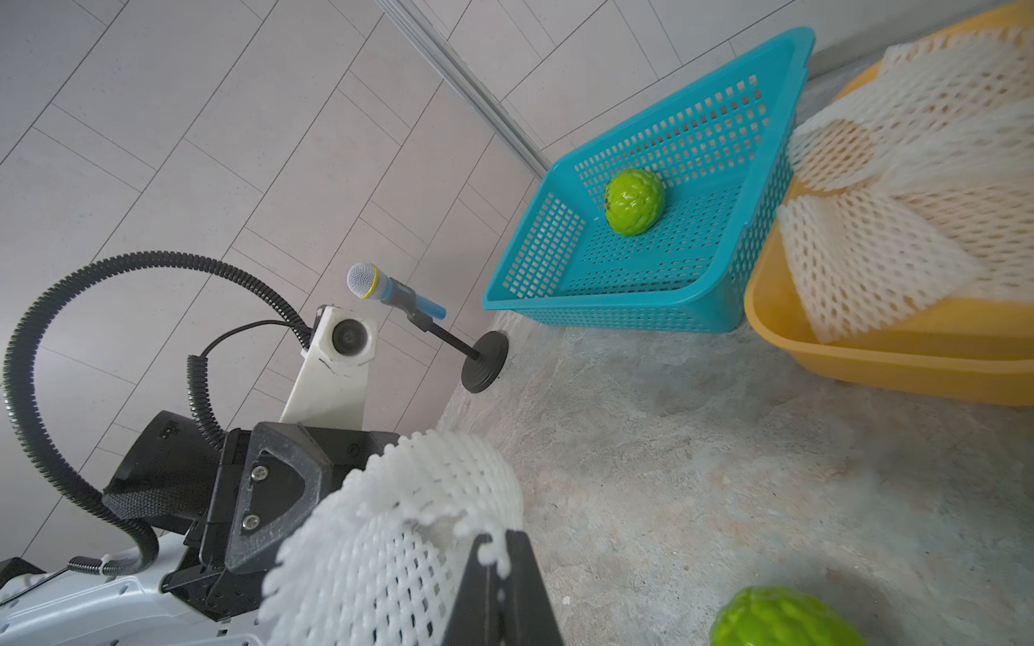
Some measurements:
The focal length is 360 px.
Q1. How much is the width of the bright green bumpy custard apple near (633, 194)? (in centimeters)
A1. 7.3

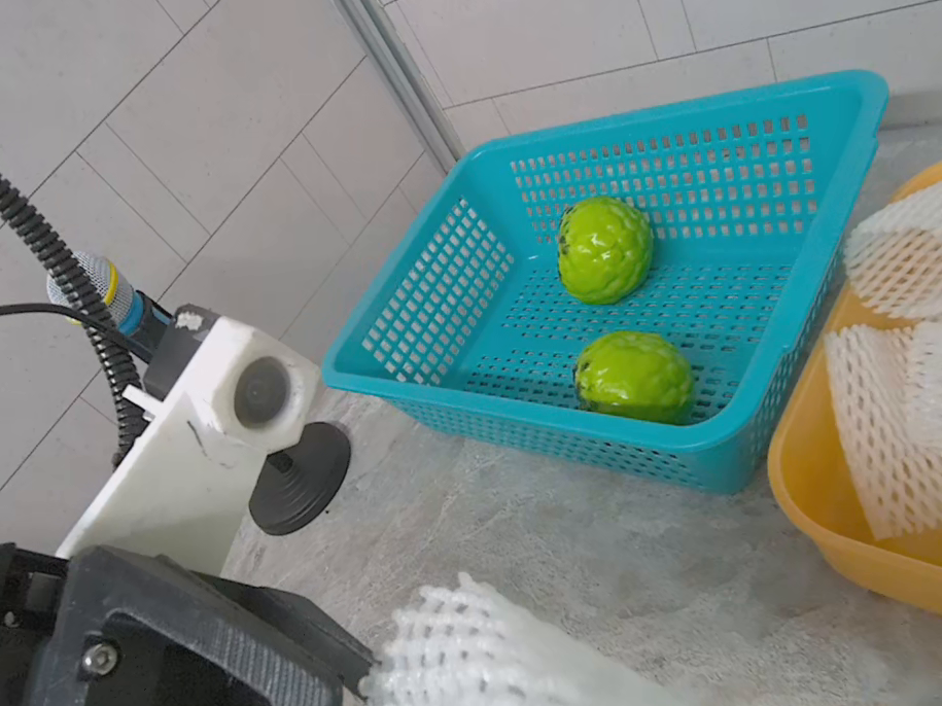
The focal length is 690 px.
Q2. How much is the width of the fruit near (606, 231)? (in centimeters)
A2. 7.0

